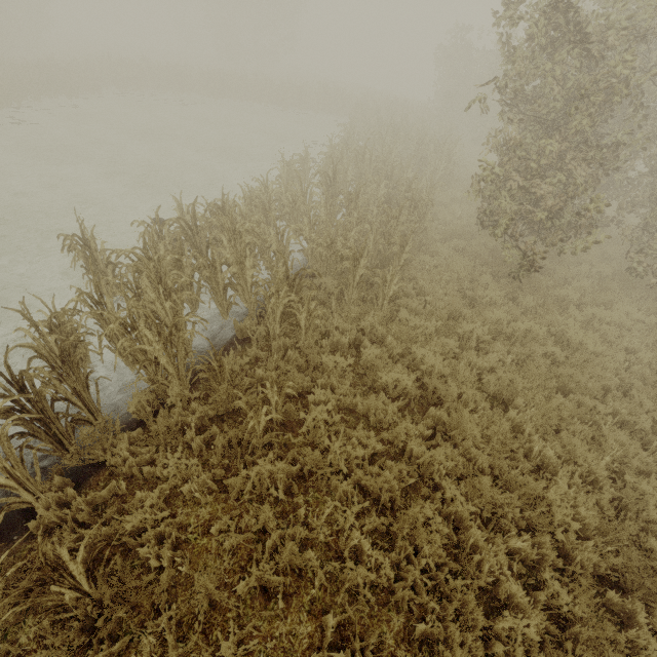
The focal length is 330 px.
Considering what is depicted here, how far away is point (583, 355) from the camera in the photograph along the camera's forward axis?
6.22m

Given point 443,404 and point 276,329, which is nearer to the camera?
point 443,404

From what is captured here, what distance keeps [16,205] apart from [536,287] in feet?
52.2

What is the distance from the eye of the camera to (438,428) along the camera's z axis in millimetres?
5207

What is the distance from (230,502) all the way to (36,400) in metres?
2.61

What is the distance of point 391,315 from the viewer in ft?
22.8

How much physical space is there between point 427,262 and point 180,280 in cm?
633

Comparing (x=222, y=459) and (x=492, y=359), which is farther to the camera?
(x=492, y=359)

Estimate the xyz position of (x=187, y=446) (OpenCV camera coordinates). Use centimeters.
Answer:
(-206, 171, 479)

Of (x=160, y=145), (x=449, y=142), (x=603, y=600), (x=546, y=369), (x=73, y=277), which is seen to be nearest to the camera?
(x=603, y=600)

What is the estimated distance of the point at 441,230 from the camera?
34.9ft

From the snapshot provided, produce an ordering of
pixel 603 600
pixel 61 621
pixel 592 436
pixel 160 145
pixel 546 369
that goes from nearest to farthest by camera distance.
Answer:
1. pixel 61 621
2. pixel 603 600
3. pixel 592 436
4. pixel 546 369
5. pixel 160 145

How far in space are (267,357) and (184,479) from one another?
246 cm

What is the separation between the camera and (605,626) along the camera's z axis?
10.9 ft

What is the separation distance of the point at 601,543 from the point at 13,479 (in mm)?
6877

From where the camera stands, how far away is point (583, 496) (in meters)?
4.37

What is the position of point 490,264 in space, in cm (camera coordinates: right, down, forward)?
(440, -175, 895)

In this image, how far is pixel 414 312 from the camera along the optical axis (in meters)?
7.11

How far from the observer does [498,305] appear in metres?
8.05

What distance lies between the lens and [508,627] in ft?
11.4

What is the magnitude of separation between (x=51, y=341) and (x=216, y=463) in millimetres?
2867

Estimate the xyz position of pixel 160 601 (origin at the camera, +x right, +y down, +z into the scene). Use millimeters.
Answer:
(-1783, 2896, 3490)

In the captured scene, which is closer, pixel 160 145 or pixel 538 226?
pixel 538 226
